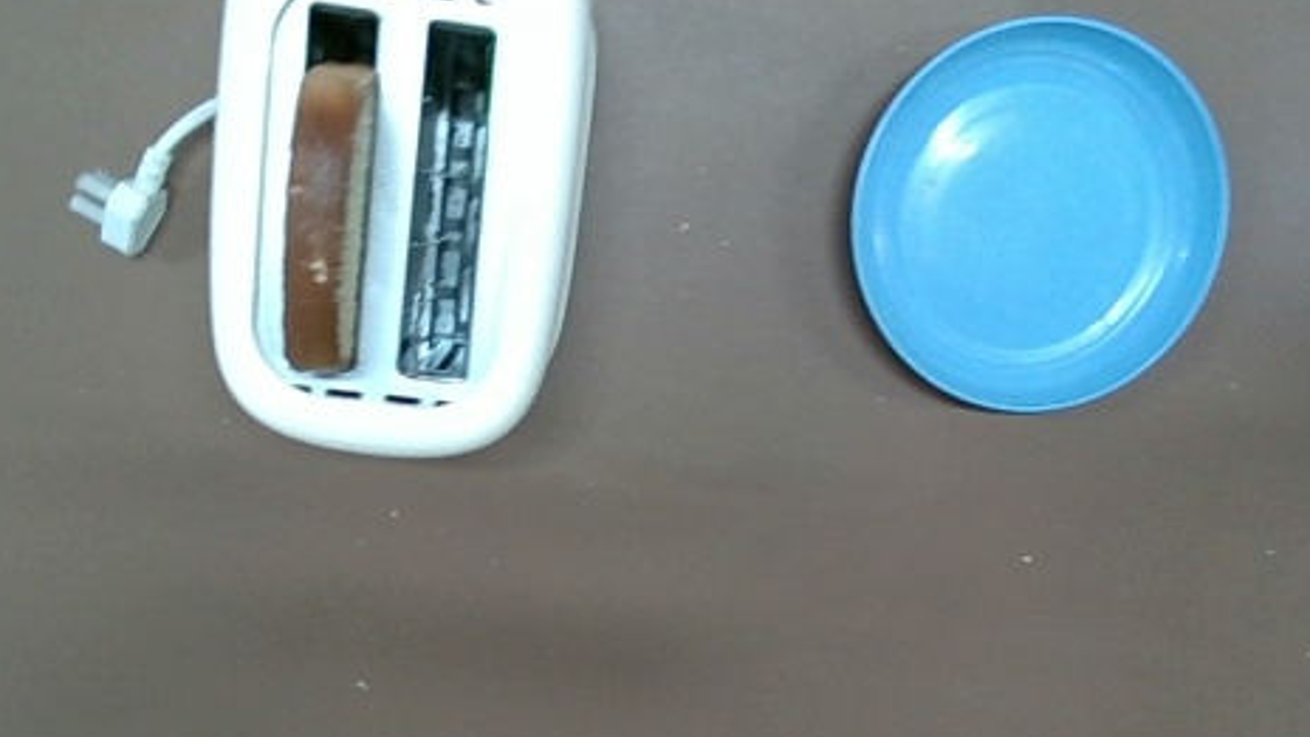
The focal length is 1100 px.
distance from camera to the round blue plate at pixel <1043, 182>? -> 56.8 cm, roughly.
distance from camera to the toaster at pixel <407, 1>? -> 38.5 cm, roughly.
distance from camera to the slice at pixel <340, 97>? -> 34.6 cm, roughly.
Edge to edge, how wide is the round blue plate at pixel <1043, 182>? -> 19.6 cm, roughly.
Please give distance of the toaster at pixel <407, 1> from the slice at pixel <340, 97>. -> Looks like 6.2 cm.
